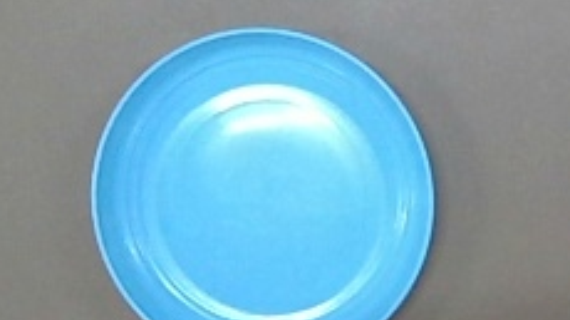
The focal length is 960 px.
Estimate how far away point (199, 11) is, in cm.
56.6
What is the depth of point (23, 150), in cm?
57.7
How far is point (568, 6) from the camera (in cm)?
56.1
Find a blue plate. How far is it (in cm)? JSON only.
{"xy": [263, 197], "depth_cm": 57.2}
